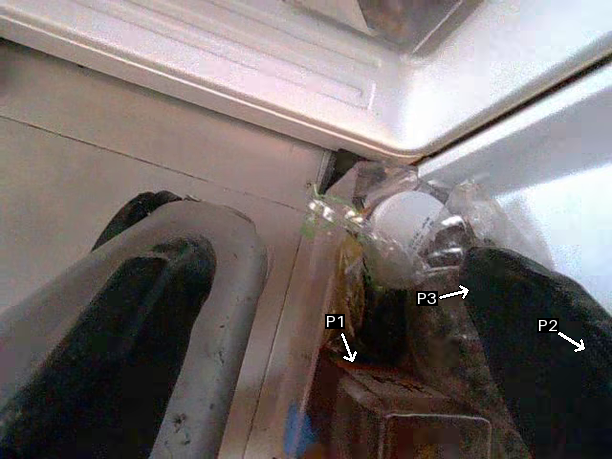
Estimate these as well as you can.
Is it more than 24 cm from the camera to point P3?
Nope.
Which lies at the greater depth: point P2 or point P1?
point P1
